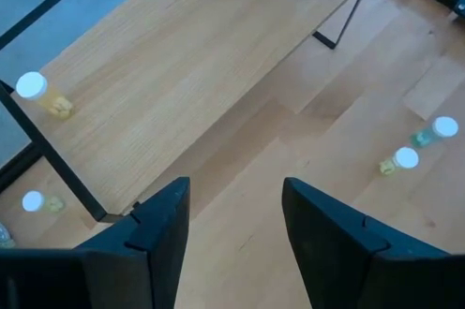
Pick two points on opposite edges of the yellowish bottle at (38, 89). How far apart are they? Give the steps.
True span ≈ 6.3 cm
Edge pixels: (19, 78), (72, 109)
Span in the image = √((72 − 19)² + (109 − 78)²) = 61 px
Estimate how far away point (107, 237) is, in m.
0.065
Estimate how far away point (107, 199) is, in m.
0.300
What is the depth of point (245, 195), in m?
0.442
